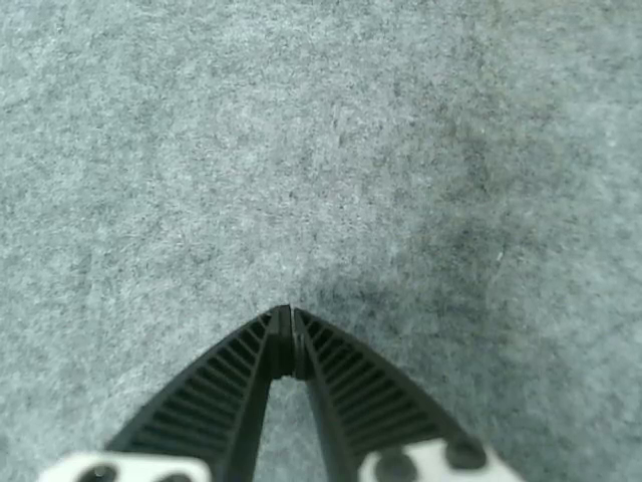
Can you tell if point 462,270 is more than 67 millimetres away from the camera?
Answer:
yep
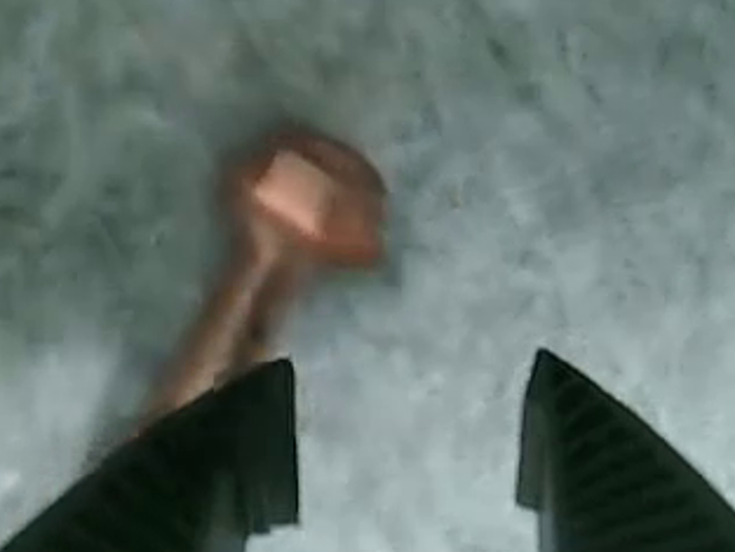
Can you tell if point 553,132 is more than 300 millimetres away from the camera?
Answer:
nope
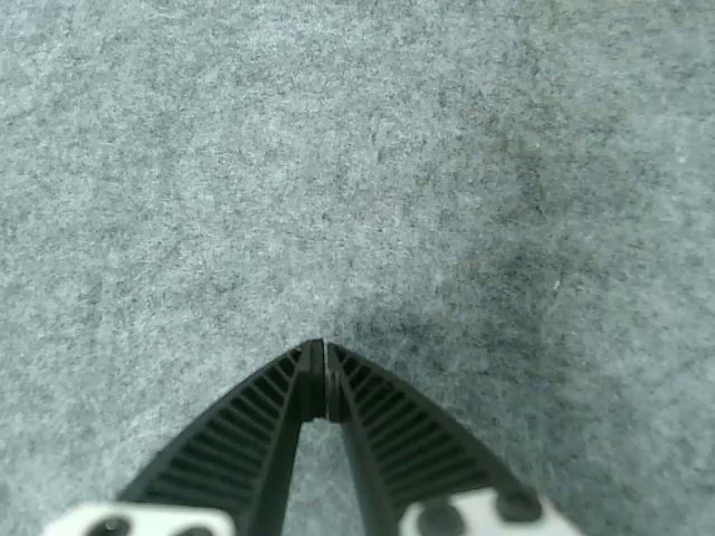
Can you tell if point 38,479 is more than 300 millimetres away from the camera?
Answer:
nope
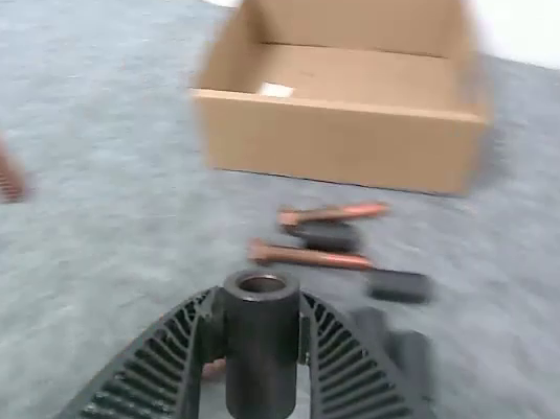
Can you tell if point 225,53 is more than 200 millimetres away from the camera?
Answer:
yep
